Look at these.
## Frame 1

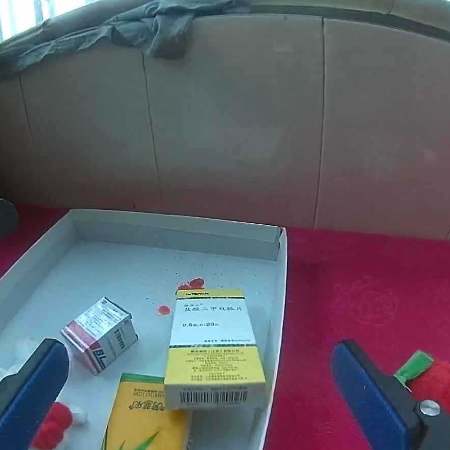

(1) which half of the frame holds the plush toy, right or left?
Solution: Right
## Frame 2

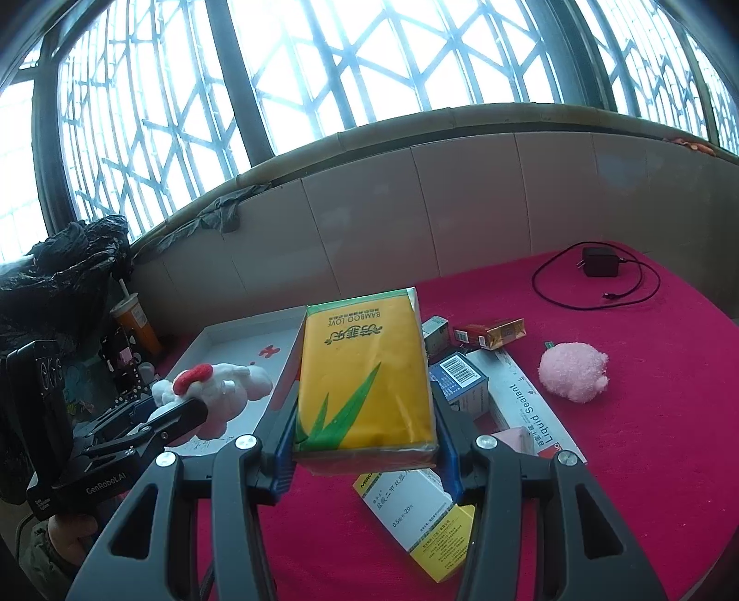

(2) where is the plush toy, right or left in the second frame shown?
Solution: Left
